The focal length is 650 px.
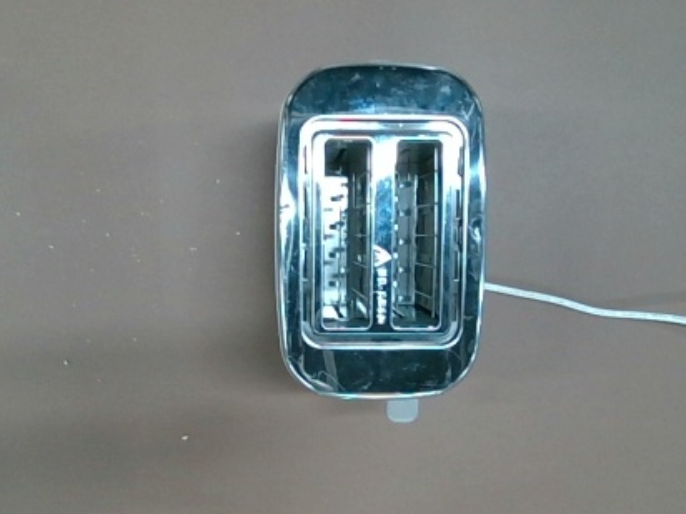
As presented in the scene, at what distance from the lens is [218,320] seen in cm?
64.6

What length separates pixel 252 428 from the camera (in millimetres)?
652

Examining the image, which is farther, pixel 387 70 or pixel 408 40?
pixel 408 40

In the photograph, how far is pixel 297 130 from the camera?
18.60 inches

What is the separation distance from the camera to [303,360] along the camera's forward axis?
0.483 m

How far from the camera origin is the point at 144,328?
25.23 inches

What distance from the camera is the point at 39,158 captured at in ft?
2.061

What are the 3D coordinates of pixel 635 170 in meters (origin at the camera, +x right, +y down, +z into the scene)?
(0.294, -0.086, 0.669)

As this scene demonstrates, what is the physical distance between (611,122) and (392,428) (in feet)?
1.248

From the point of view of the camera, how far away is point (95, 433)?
641 mm

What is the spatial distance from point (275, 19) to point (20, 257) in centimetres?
34.6

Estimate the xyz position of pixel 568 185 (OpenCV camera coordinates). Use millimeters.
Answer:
(226, -71, 665)

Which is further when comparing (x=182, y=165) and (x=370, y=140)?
(x=182, y=165)

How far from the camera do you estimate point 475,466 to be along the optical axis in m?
0.670

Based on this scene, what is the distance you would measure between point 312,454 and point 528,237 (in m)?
0.315

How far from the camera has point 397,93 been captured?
1.558 ft

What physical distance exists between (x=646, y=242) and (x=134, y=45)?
1.802 feet

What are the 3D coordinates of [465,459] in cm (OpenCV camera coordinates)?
(12.8, 21.3, 66.9)

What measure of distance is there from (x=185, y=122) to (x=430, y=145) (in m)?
0.269

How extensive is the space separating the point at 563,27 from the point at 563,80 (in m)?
0.051
